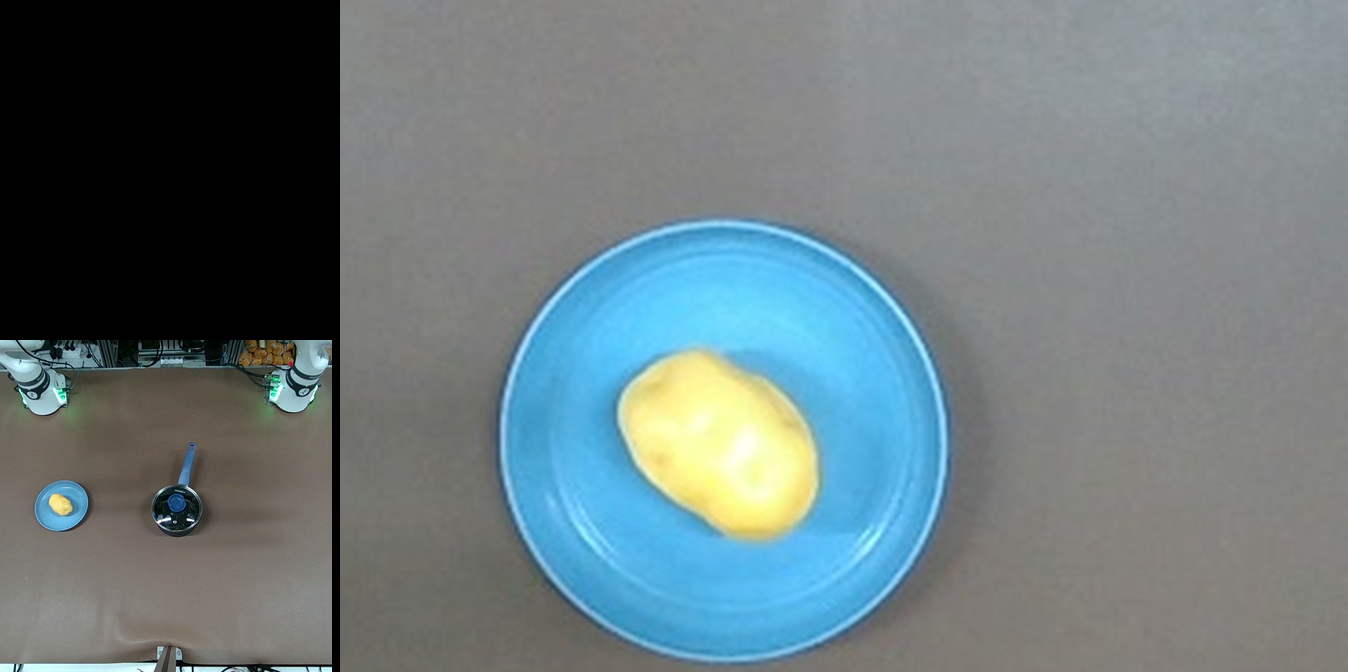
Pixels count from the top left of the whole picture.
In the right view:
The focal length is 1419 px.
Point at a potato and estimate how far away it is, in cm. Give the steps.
Location: (713, 443)
Endpoints: (631, 385), (815, 498)
Span in pixels = √((815 − 631)² + (498 − 385)²) = 216 px
Real span ≈ 9.1 cm
Distance = focal length × real span / span in pixels = 1419 × 9.1 / 216 = 59.8 cm
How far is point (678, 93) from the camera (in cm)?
62.6
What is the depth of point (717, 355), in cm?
60.5
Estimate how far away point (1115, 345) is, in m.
0.64
